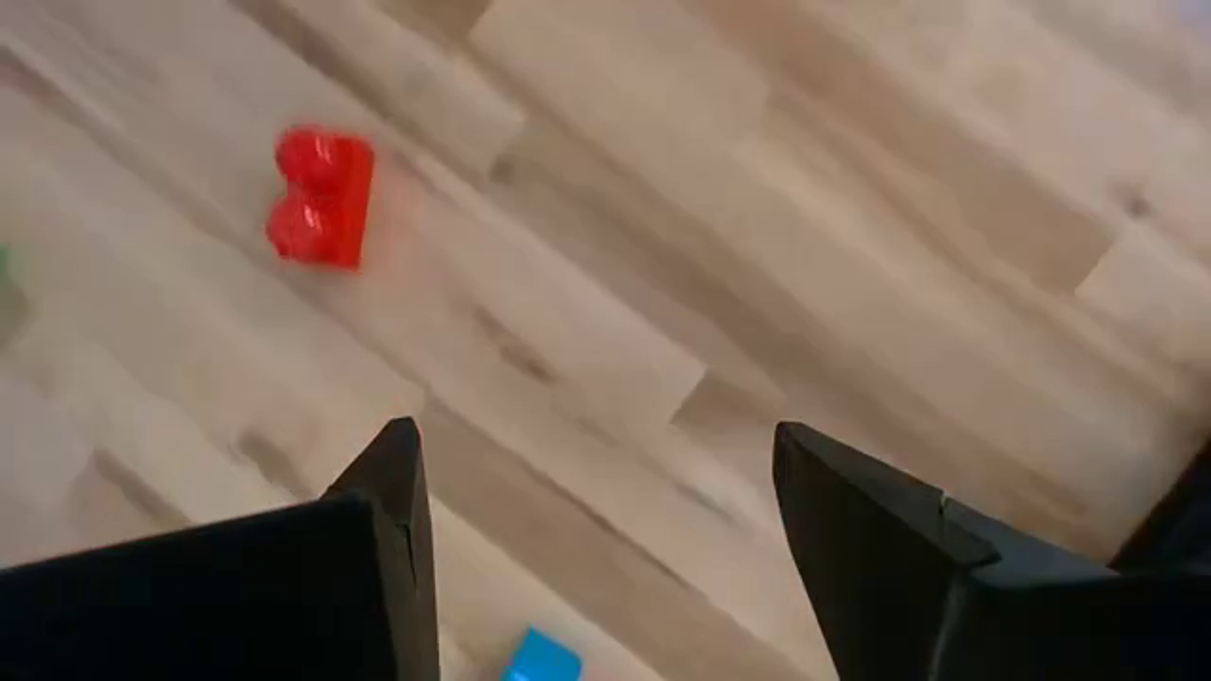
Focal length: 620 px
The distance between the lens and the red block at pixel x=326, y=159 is 277 mm.
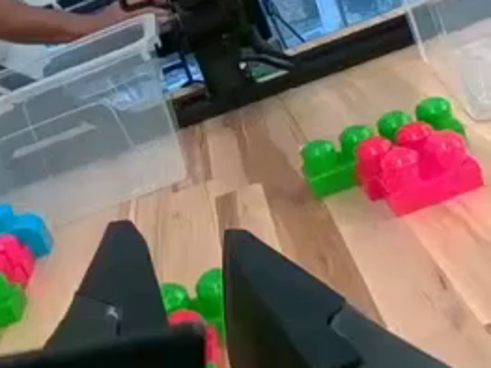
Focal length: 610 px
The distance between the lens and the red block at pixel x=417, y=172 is 413 mm.
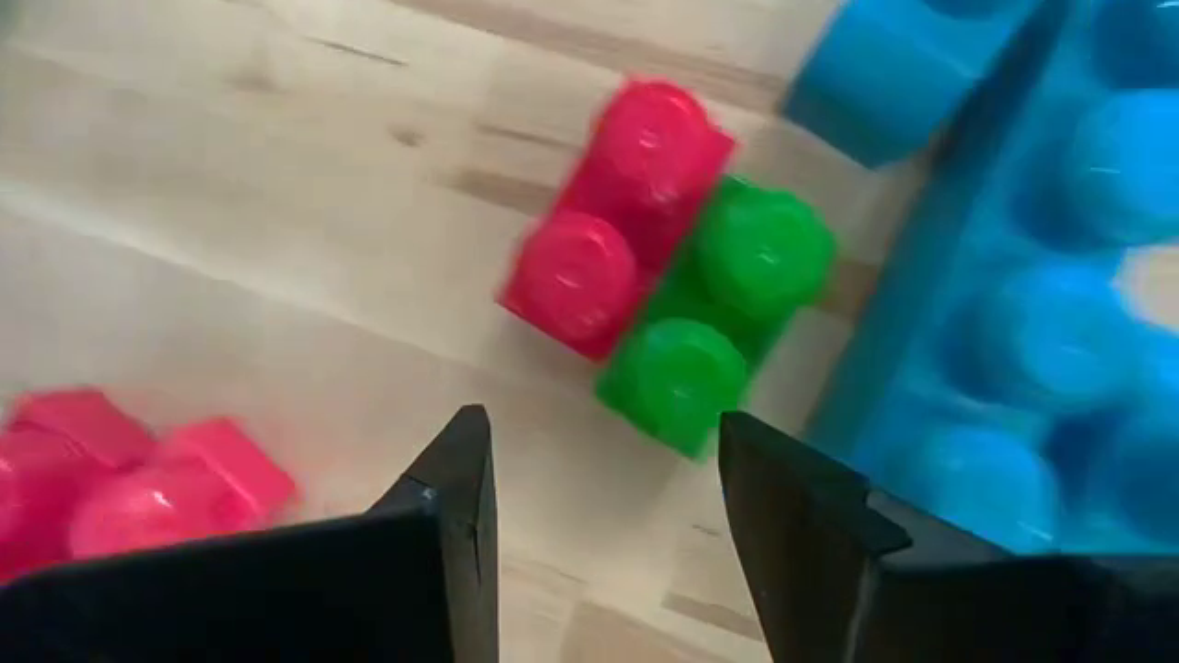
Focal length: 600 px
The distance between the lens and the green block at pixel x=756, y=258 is 120 mm.
